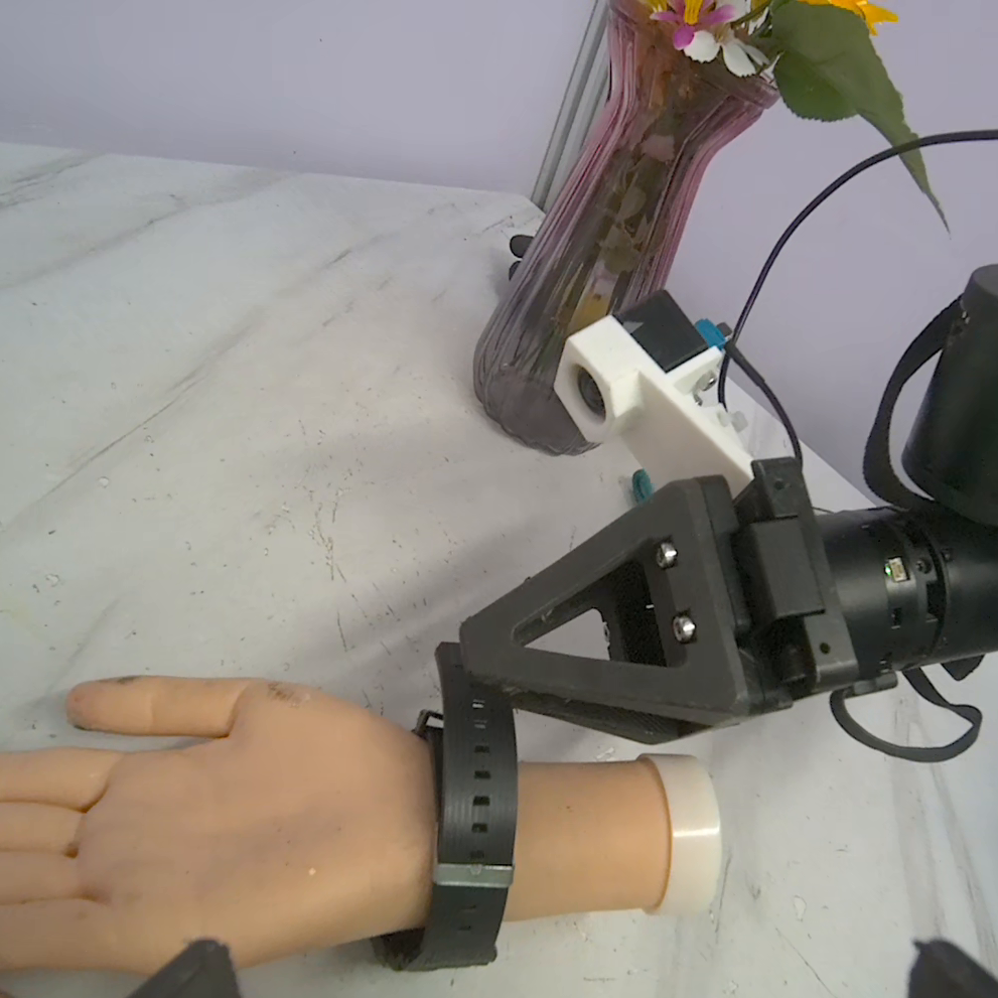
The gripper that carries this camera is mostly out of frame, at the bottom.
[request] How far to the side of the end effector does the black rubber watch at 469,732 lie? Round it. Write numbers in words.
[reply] left by three centimetres
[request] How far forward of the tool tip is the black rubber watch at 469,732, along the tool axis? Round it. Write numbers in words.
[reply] nine centimetres
